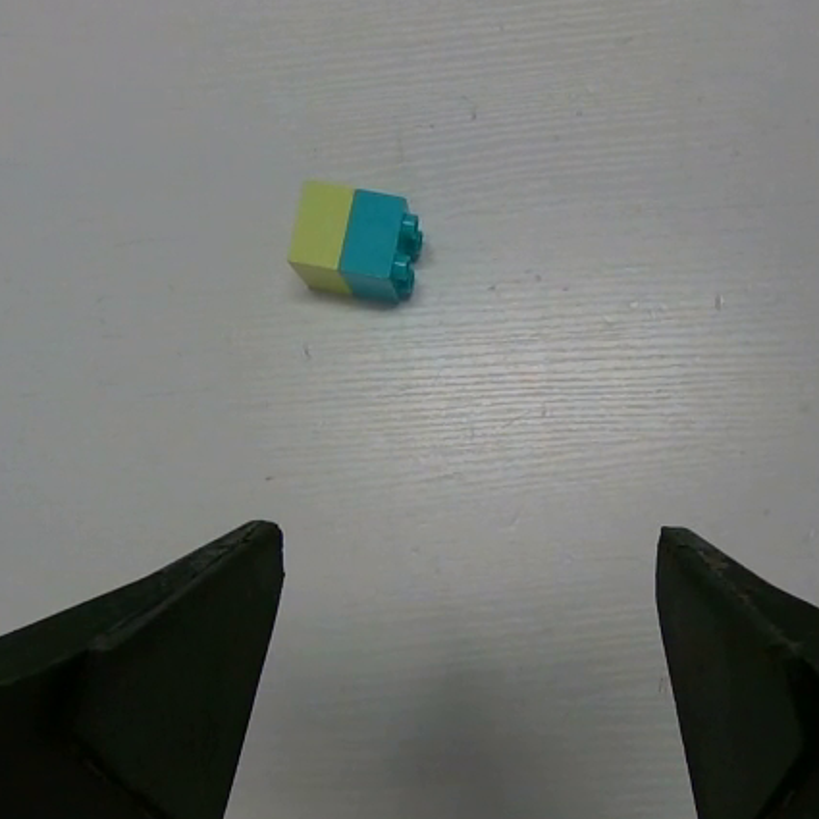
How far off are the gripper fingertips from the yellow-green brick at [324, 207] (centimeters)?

17.6 centimeters

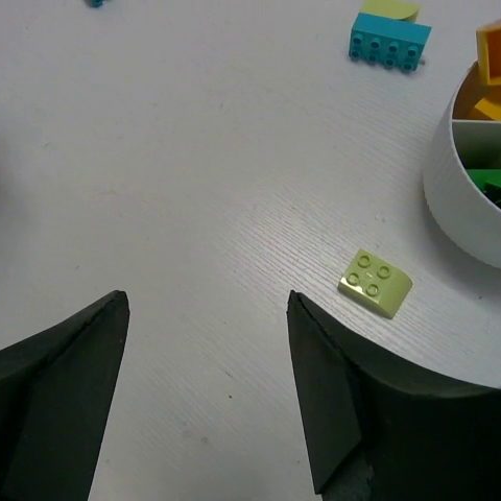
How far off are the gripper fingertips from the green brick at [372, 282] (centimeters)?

19.3 centimeters

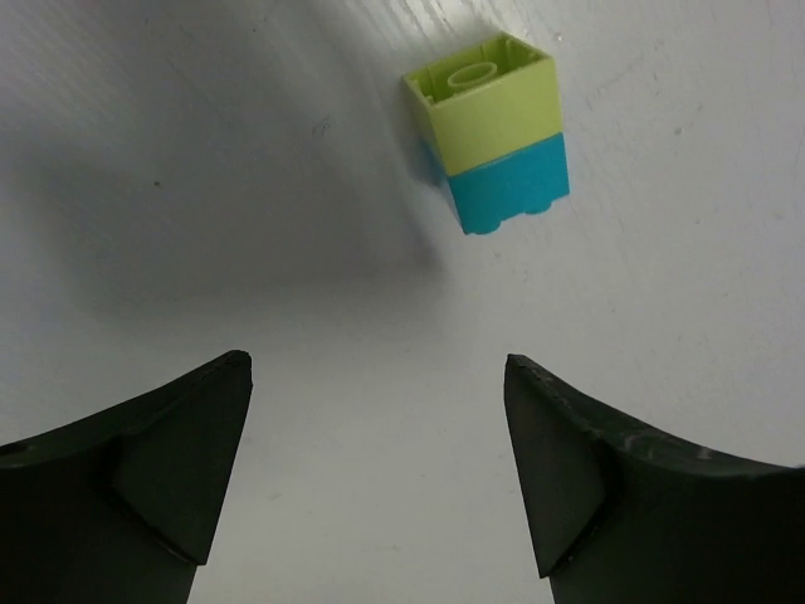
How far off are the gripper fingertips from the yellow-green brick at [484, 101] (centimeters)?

7.8 centimeters

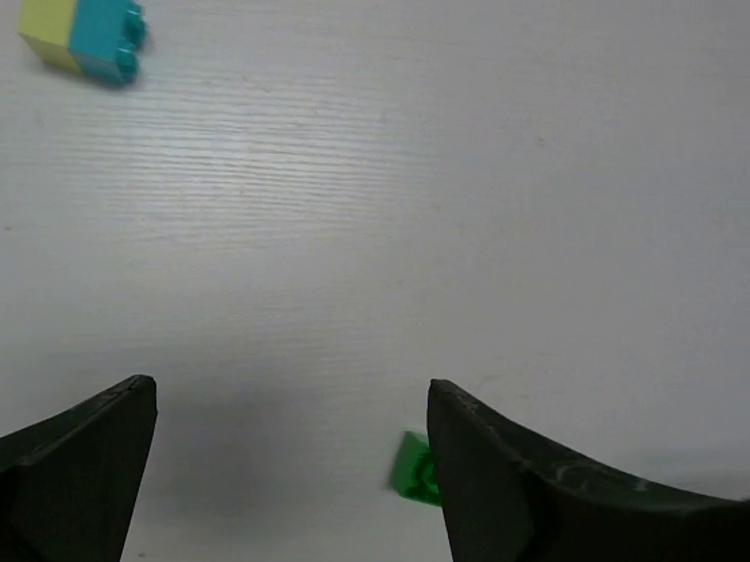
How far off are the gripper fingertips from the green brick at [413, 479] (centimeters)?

15.6 centimeters

